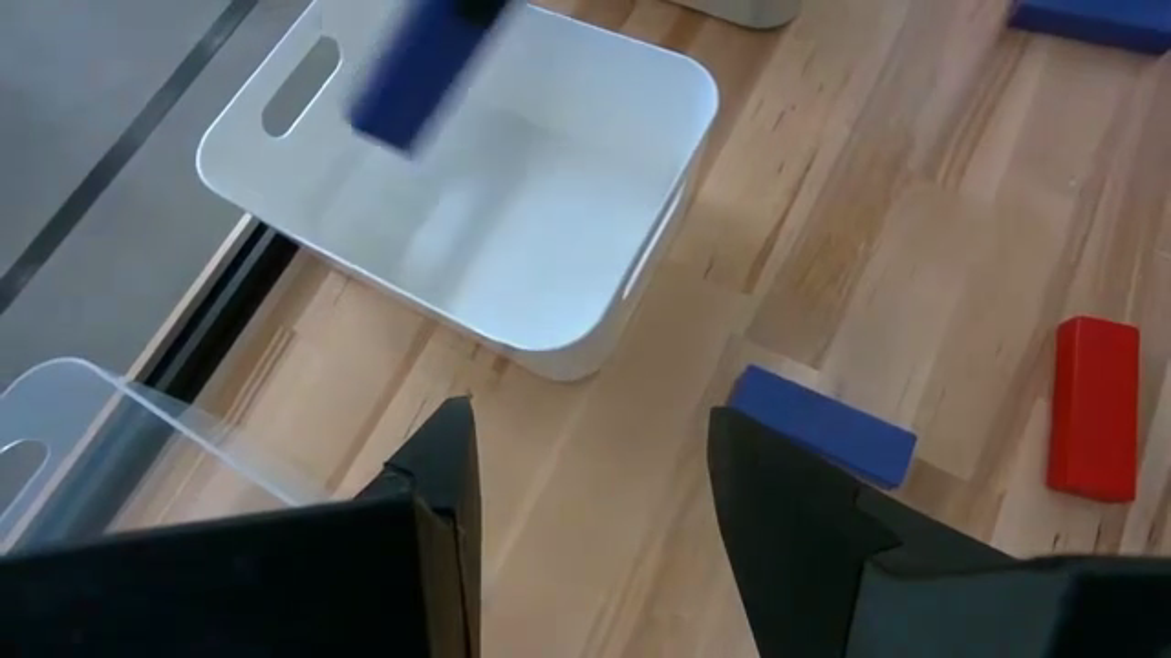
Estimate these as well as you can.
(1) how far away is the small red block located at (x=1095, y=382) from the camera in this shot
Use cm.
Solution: 24.6 cm or so.
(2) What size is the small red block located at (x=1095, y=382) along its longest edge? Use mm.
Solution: My estimate is 77 mm.
